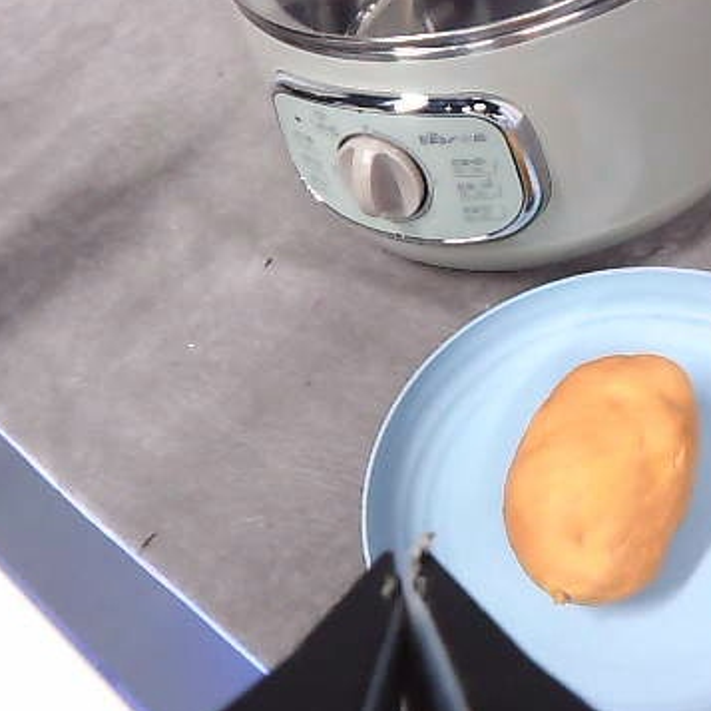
<question>To reach where the potato sits, must the lid move closer to the camera or farther from the camera?</question>
<answer>closer</answer>
<question>With the lid as the goal, is the required motion of the potato to the left or to the right in the image?</question>
<answer>left</answer>
<question>Is the potato less than 0.02m wide from edge to edge?</question>
<answer>no</answer>
<question>In this photo, which way must the lid travel vertically to reach the potato: up or down?</question>
<answer>down</answer>
